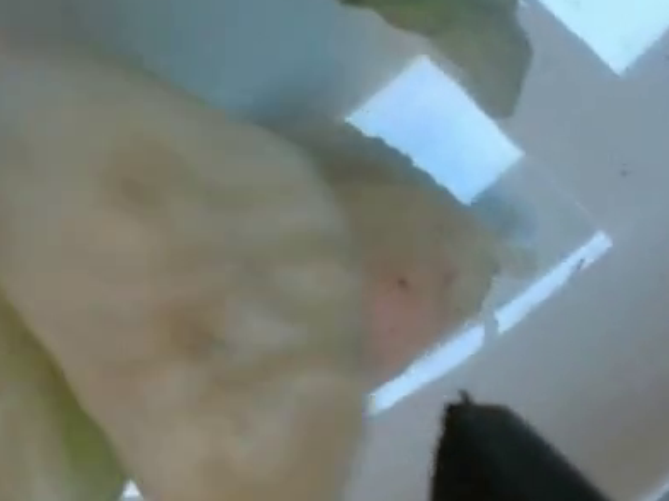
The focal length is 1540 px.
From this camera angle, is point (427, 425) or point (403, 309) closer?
point (403, 309)

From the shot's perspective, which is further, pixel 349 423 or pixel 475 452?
pixel 349 423

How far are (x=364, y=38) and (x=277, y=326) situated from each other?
3.2 cm

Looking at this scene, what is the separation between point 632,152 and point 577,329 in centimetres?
2.4

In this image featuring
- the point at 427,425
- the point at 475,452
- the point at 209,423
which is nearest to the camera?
the point at 475,452

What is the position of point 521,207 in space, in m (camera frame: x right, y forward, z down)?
(0.022, 0.183, -0.005)

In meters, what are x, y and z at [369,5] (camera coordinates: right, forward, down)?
(0.003, 0.149, -0.024)

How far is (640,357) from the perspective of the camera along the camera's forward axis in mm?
201

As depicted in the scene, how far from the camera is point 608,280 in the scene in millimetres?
195

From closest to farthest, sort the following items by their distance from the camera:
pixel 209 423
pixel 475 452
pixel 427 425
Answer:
pixel 475 452 → pixel 209 423 → pixel 427 425

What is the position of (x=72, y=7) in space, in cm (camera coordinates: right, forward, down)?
(-2.6, 14.9, -2.4)

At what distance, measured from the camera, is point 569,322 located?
19.6 cm

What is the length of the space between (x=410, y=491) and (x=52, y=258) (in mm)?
64

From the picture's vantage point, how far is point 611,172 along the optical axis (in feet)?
0.611

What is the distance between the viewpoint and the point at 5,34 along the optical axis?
5.89 inches

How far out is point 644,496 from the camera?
19.8 centimetres

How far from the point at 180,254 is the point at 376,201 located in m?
0.023

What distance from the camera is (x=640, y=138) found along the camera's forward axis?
0.609 ft

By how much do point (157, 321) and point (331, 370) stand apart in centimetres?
1.8

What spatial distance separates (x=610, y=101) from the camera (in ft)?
0.594

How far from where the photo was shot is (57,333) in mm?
156

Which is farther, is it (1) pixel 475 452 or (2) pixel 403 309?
(2) pixel 403 309

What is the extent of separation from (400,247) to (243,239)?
2.1 cm
